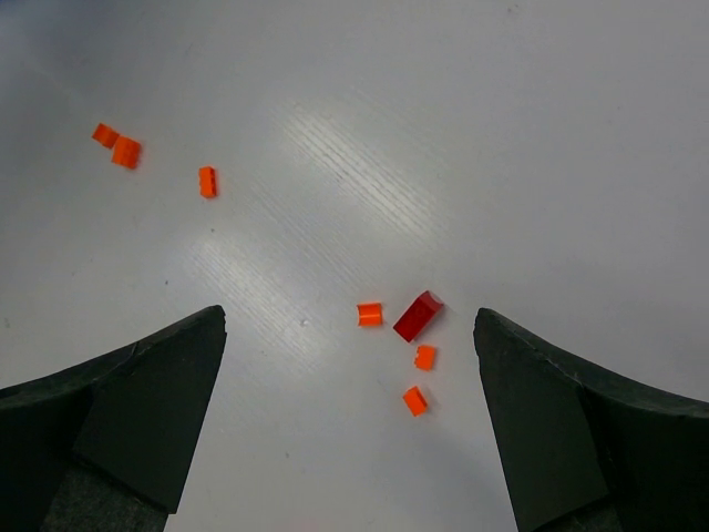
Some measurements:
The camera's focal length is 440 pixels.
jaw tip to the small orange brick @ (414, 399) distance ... 16 centimetres
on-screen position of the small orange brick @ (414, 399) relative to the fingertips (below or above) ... below
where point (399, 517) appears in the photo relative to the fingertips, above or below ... below
